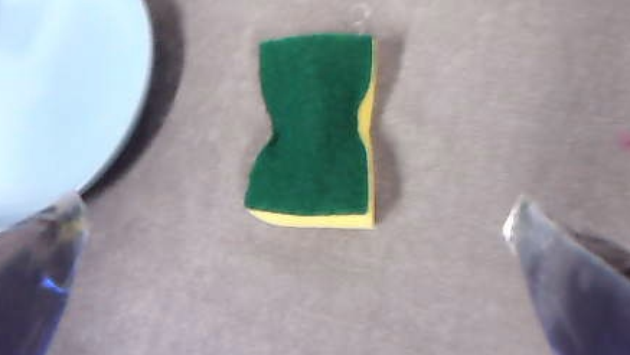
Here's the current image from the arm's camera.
**What distance is the sponge at x=313, y=129 from the robot's fingertips?**
About 209 mm from the sponge at x=313, y=129.

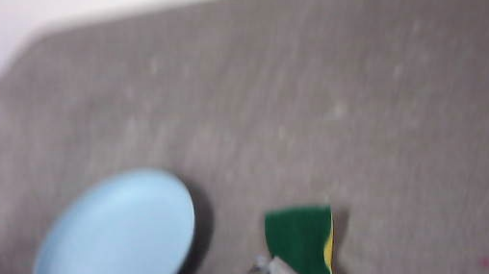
**What distance is the plate at x=115, y=250 from the robot's fingertips?**
About 416 mm from the plate at x=115, y=250.

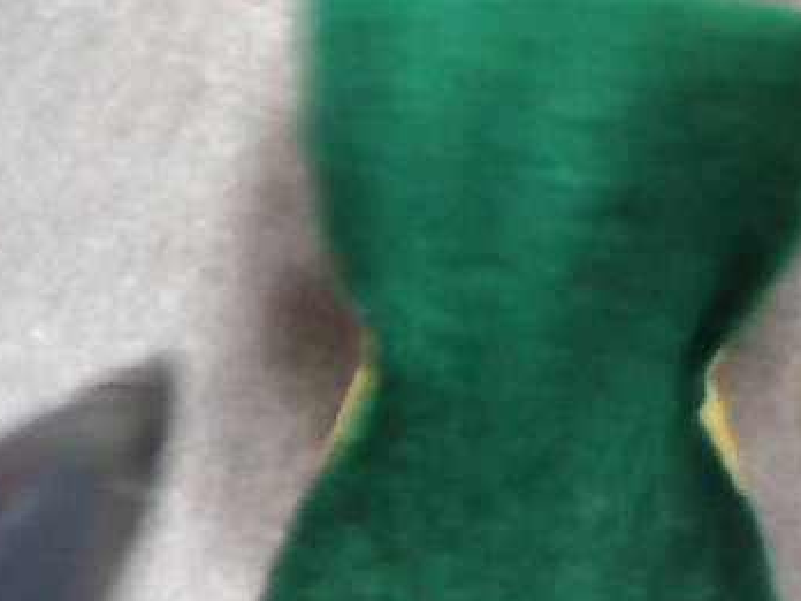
**What distance is the cloth at x=562, y=226 from the robot's fingertips?**
About 28 mm from the cloth at x=562, y=226.

